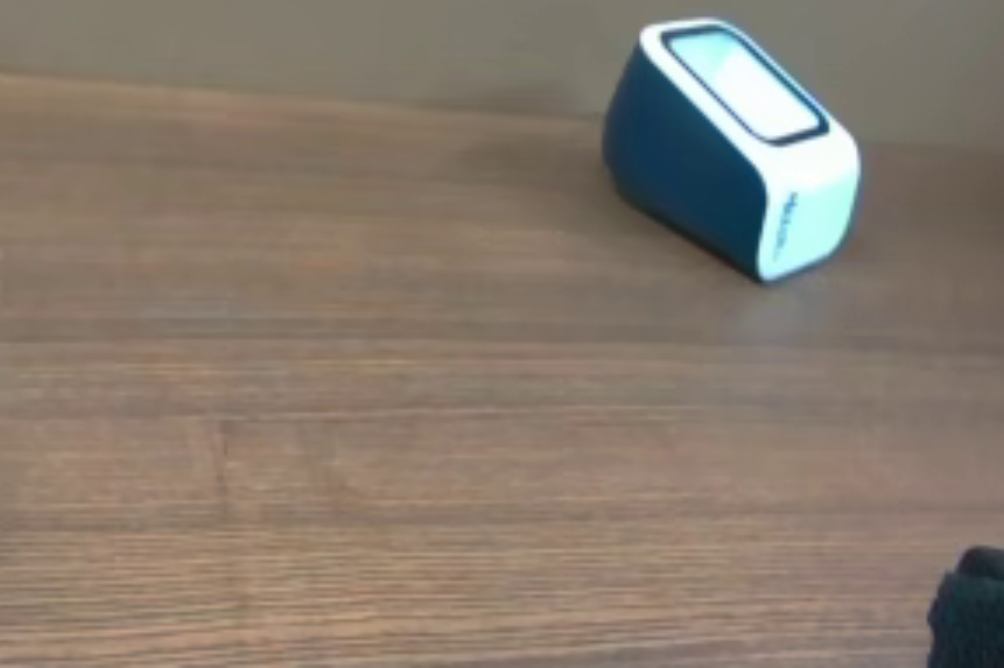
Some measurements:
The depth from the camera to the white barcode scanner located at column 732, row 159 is 53 centimetres.
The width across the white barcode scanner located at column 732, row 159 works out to 13 centimetres.
